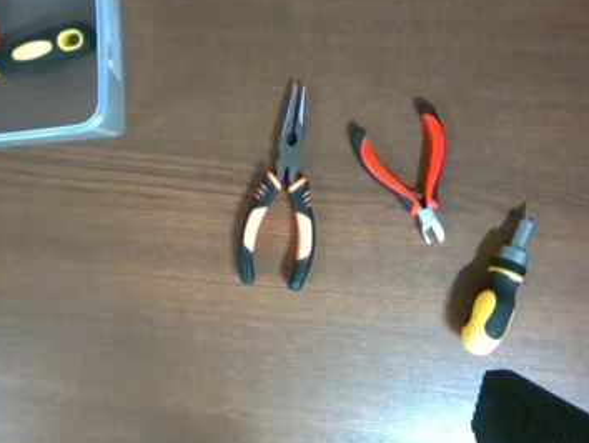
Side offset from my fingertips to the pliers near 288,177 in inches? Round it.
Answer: Probably 2 inches to the right.
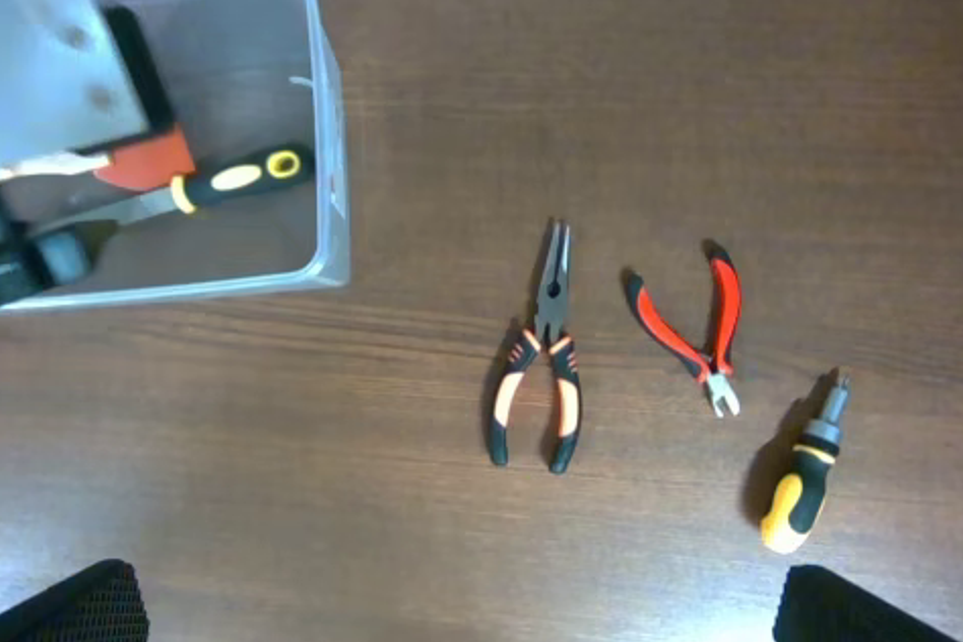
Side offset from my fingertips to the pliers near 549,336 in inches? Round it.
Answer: Probably 2 inches to the right.
